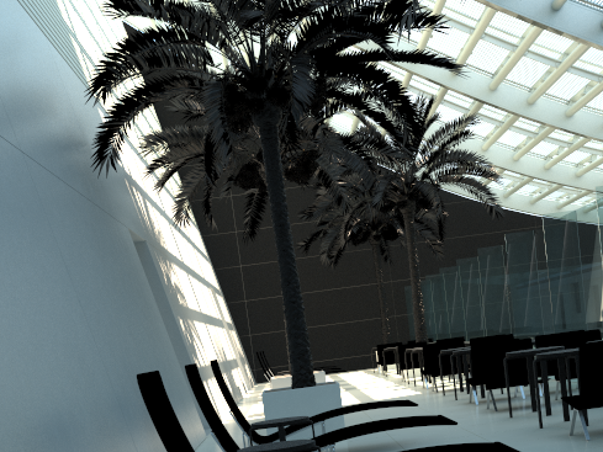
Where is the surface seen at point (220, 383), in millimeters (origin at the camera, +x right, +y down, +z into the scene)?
(-835, 1587, 10940)

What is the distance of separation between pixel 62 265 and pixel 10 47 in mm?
3079

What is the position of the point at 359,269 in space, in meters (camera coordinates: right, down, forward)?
(2.06, 1.54, 38.95)

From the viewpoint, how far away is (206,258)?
1442 inches

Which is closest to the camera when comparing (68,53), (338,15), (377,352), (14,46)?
(14,46)

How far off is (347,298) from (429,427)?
2610 cm

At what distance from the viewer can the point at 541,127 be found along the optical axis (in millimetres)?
29817

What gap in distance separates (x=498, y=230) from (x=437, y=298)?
364 inches

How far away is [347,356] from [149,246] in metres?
21.1

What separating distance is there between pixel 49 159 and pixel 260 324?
90.7 ft

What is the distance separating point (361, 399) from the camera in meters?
20.4

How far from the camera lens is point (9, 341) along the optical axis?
22.3 ft

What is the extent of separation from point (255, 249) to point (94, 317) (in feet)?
94.3

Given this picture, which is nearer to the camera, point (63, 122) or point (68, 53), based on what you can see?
point (63, 122)

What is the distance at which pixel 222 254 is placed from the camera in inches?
1533

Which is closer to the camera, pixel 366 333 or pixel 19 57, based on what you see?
pixel 19 57

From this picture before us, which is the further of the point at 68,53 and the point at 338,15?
the point at 68,53

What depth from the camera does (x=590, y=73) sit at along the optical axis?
23.8 metres

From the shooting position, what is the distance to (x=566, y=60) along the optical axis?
23086 mm

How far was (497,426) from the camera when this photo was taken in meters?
11.8

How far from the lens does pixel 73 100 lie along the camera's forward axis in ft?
51.0

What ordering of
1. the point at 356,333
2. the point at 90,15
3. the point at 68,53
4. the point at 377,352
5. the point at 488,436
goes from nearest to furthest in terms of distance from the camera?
1. the point at 488,436
2. the point at 68,53
3. the point at 90,15
4. the point at 377,352
5. the point at 356,333

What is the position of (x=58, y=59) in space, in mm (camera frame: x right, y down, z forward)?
(-3337, -2212, 15669)
